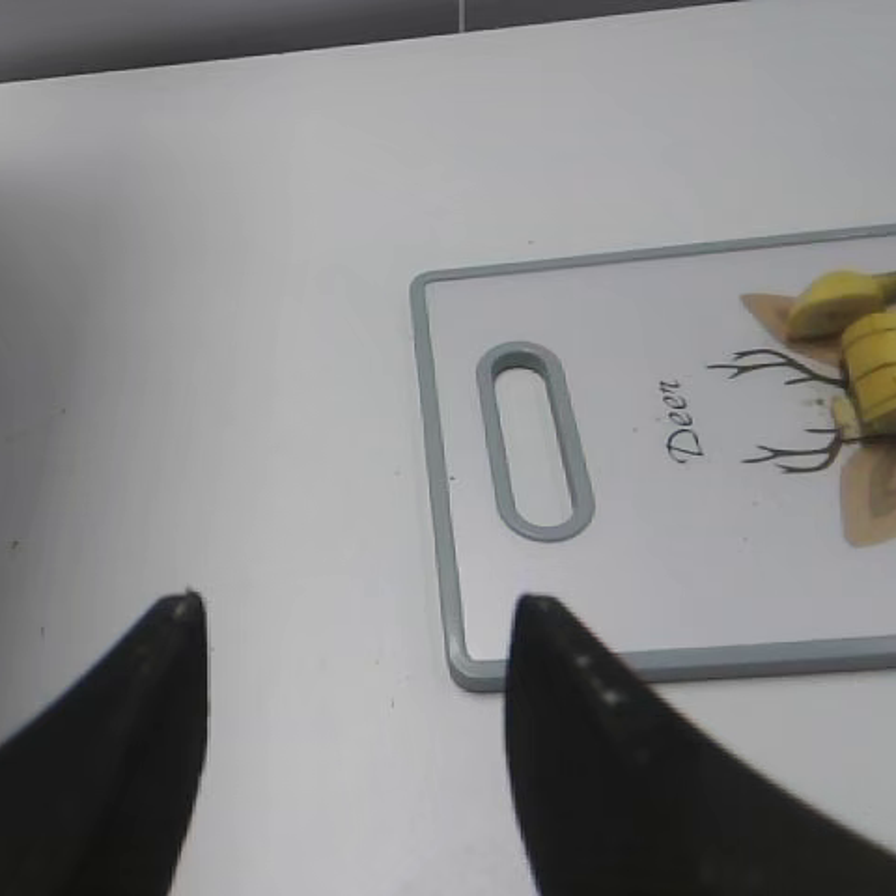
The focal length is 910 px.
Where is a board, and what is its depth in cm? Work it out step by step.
Position in the image: (704, 559)
Opposite edges: (429, 486), (888, 446)
Span in pixels = sqrt((888 - 429)**2 + (486 - 446)**2) = 461 px
True span ~ 18.9 cm
Distance from the camera = focal length * true span / span in pixels = 910 * 18.9 / 461 = 37.3 cm
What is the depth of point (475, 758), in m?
0.32
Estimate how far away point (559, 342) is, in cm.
43.7
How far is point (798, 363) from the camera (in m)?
0.41
